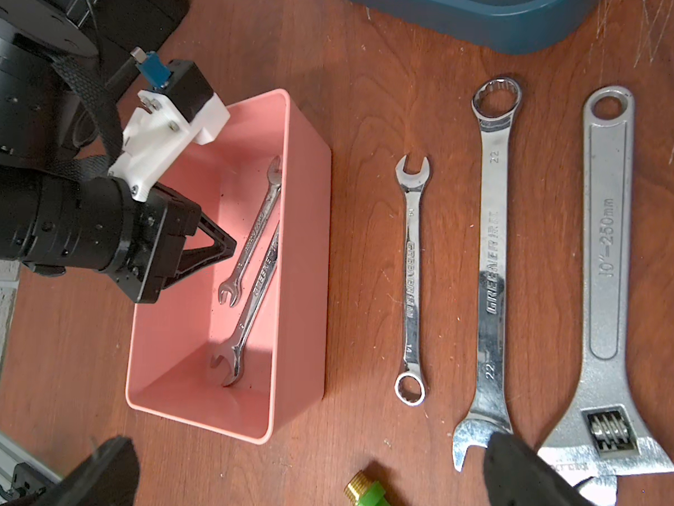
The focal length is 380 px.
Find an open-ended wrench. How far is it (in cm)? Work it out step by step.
Position in the image: (486, 420)
Opposite edges: (481, 446), (503, 77)
Apparent size = √((503 - 481)² + (446 - 77)²) = 370 px
True size ≈ 24.2 cm
Depth = focal length × true size / apparent size = 380 × 24.2 / 370 = 24.9 cm
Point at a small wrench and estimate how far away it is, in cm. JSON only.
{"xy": [411, 182], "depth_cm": 30.0}
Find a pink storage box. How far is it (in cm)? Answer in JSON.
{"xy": [221, 172], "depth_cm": 40.8}
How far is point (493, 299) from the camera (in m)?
0.254
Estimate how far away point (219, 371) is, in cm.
37.4
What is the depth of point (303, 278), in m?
0.288
